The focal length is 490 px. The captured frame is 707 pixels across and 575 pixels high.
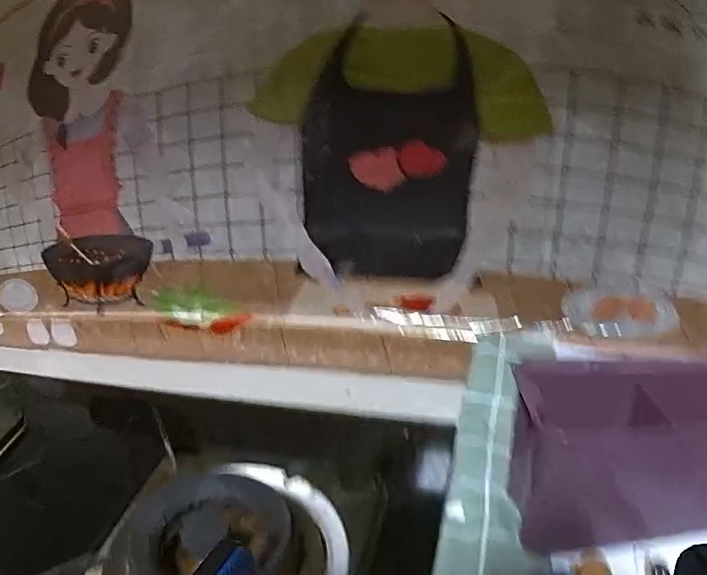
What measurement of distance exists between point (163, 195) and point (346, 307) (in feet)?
0.80

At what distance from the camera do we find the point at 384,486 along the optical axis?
346 millimetres

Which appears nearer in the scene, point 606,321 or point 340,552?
point 340,552

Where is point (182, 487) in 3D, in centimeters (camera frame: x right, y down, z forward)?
(-12.9, 13.3, 31.9)

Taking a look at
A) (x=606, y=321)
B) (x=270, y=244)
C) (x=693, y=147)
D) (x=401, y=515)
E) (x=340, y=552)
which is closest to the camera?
(x=340, y=552)

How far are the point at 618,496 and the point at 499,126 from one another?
309mm

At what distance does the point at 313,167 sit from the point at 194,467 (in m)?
0.28

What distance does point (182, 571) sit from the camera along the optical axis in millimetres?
258

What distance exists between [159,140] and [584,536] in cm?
54.0

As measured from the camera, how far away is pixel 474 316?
0.47 m

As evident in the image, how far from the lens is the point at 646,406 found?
0.987 ft

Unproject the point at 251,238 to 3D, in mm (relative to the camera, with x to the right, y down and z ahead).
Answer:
(-107, -53, 506)

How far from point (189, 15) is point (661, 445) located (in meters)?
0.56

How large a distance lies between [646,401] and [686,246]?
0.570 feet

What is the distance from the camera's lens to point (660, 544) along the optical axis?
10.31 inches

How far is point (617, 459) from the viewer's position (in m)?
0.24

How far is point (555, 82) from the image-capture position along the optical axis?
37.0 cm

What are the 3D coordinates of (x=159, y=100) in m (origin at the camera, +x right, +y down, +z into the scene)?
(-0.215, -0.208, 0.480)

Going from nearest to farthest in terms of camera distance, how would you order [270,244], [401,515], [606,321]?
[401,515] < [606,321] < [270,244]

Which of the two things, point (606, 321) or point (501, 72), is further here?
point (606, 321)

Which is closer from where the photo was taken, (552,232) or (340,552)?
(340,552)

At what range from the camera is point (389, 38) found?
0.40 metres

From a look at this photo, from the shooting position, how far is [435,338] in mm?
475
